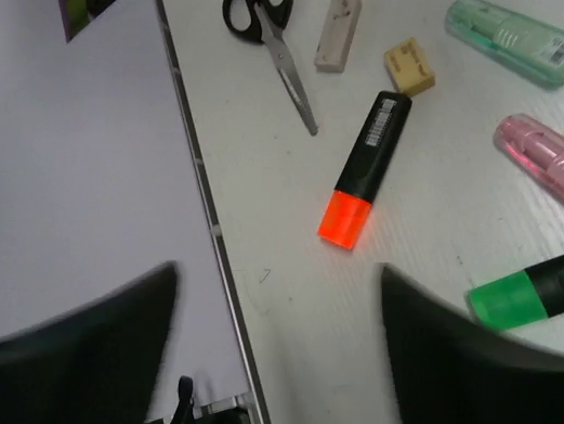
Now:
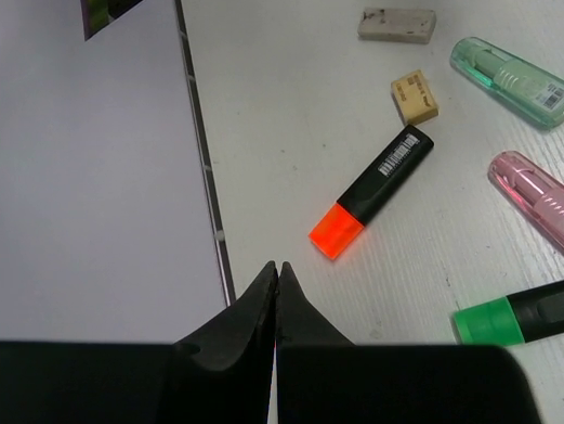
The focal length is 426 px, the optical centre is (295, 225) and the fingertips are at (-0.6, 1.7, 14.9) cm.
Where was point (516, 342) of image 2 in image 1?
[539, 317]
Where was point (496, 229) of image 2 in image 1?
[508, 199]
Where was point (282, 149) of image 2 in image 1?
[273, 135]
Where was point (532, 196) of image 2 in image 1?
[543, 160]
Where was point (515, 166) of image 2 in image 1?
[523, 130]
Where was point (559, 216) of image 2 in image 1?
out of view
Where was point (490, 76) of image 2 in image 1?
[489, 36]
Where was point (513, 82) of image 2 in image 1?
[514, 41]
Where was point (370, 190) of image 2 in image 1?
[365, 166]
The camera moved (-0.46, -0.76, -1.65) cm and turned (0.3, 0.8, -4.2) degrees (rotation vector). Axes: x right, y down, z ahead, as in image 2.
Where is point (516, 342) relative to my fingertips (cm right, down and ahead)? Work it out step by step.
Match in image 1: (539, 317)
Lens distortion: small
Corrected for the turn = (539, 317) rotated by (-0.3, -0.8, 4.2) degrees = (524, 336)
Disparity in x = 524 - 516 = 8 px, too small to triangulate
Depth ~ 23.6 cm
Right of the camera ~ 12.4 cm
Down from the camera ~ 6.5 cm
Offset = (right, down, depth) - fingertips = (12.4, 6.5, 23.6) - (-0.6, 1.7, 14.9) = (13.0, 4.8, 8.7) cm
Between the fingers? no
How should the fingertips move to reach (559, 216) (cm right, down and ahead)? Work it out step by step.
Match in image 1: out of view, so can't triangulate
Depth ~ 23.8 cm
Right of the camera ~ 14.9 cm
Down from the camera ~ -0.5 cm
Offset = (right, down, depth) - fingertips = (14.9, -0.5, 23.8) - (-0.6, 1.7, 14.9) = (15.5, -2.2, 8.9) cm
Between the fingers? no
